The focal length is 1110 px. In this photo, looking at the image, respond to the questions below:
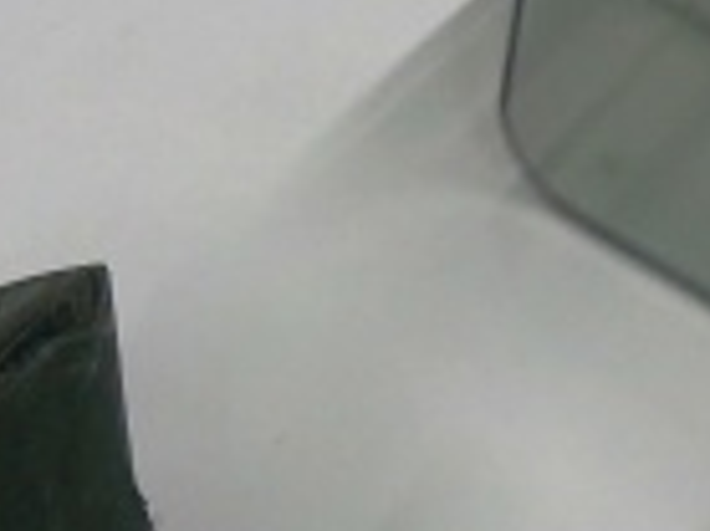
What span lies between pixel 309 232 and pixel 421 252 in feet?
0.052

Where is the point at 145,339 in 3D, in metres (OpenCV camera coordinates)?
(-0.026, 0.009, 0.147)

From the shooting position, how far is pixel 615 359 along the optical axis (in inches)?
5.71

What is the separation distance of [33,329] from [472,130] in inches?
3.87

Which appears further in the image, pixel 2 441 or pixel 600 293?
pixel 600 293

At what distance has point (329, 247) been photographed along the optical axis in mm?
155

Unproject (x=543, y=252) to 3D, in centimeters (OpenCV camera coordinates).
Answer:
(2.7, -0.2, 15.5)

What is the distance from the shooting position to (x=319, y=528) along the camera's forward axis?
0.132 m

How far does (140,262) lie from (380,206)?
3.3 cm

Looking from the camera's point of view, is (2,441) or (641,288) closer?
(2,441)

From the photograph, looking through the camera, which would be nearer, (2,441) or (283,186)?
(2,441)

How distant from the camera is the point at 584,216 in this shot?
0.519 feet

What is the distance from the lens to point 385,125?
0.554 feet

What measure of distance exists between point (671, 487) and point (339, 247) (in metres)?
0.055

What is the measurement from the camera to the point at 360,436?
139 millimetres

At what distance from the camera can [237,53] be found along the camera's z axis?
0.580 feet

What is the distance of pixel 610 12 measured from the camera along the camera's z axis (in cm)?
13.9

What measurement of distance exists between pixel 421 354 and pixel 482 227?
0.076 ft

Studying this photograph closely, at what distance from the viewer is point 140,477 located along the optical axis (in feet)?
0.446

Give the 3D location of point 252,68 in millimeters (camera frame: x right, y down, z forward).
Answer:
(-15, -30, 175)
